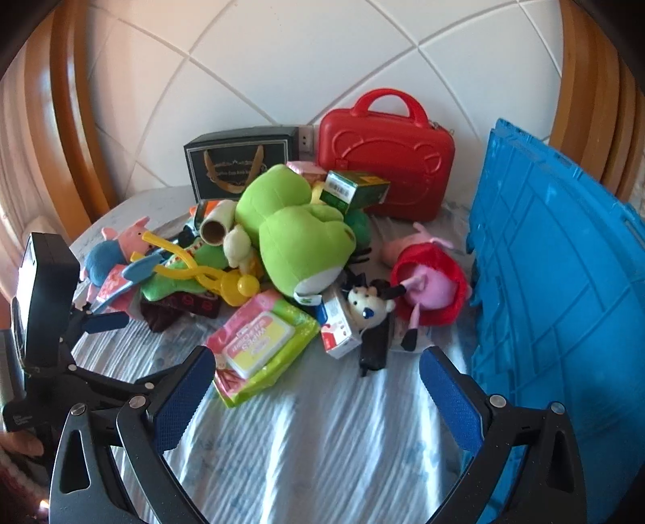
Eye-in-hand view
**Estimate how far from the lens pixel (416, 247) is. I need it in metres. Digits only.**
0.331

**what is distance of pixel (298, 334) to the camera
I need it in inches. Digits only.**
12.4

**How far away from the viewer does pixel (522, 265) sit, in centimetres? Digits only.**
17.5

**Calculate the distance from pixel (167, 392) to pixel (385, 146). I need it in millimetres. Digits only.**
498

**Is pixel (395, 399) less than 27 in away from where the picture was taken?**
yep

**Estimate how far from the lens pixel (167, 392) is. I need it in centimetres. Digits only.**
7.0

